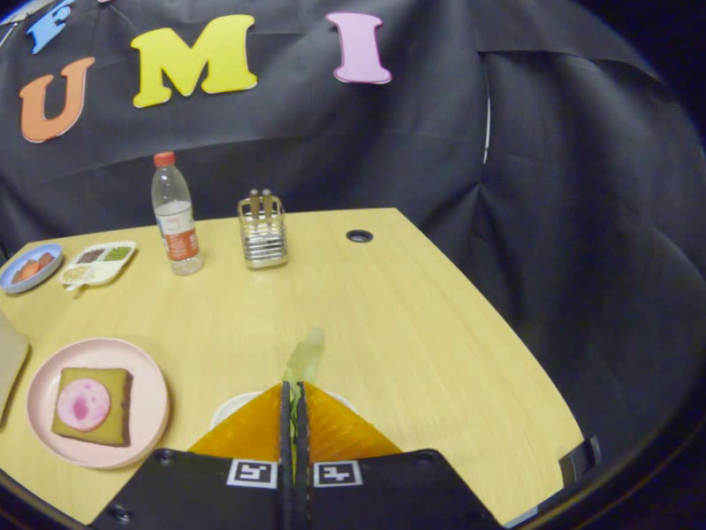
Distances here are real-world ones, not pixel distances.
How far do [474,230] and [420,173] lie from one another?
0.29 metres

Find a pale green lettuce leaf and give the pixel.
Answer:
(307, 358)

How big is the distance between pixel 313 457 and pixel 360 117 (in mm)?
845

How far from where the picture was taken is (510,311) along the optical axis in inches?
31.47

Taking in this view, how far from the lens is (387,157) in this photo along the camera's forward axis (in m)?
0.80

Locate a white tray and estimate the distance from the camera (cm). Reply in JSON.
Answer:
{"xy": [228, 406], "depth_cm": 22.9}

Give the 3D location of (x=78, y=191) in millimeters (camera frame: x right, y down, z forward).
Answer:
(-805, -258, 516)

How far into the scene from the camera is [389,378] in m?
0.30

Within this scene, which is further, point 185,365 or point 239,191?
point 239,191

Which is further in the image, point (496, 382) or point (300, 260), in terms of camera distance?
point (300, 260)

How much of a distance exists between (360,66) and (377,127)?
223 millimetres

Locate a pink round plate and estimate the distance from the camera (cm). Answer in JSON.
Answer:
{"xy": [147, 397], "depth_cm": 20.7}

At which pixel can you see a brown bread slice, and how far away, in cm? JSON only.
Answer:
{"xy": [113, 409], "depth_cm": 16.8}

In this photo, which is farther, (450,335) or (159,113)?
(159,113)

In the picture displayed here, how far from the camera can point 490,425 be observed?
9.43 inches

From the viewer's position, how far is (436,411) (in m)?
0.26

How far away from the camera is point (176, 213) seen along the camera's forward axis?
14.77 inches

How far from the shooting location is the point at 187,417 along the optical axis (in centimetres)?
21.4

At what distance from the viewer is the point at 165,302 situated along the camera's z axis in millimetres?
369

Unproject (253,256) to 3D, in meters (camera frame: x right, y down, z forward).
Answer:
(-0.167, -0.017, 0.459)

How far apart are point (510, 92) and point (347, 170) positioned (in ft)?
2.01

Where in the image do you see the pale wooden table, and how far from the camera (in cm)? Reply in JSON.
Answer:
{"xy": [405, 325], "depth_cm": 38.8}
